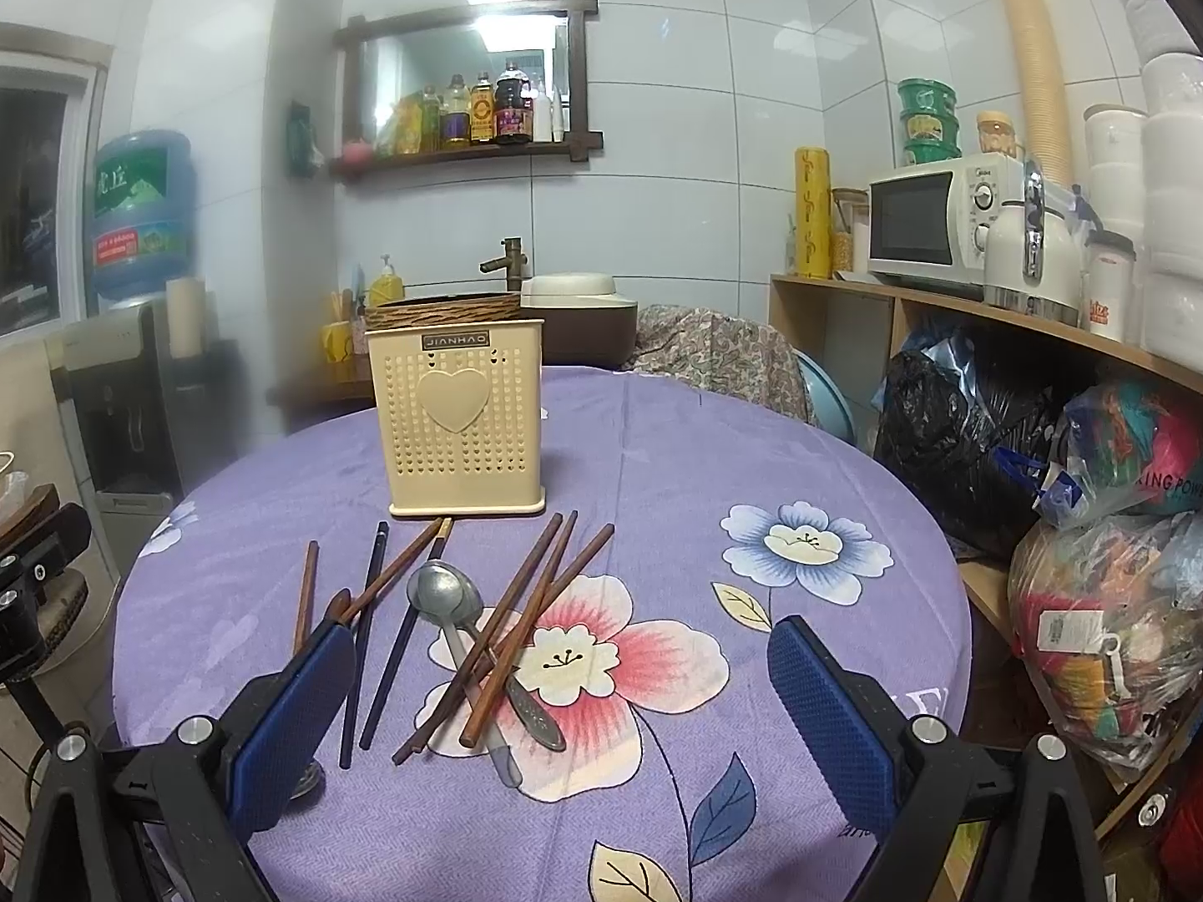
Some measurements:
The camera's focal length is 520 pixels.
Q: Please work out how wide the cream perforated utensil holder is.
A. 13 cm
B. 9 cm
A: A
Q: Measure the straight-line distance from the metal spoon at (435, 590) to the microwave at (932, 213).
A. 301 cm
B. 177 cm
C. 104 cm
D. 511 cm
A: C
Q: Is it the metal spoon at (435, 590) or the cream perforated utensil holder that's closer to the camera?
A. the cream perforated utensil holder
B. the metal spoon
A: B
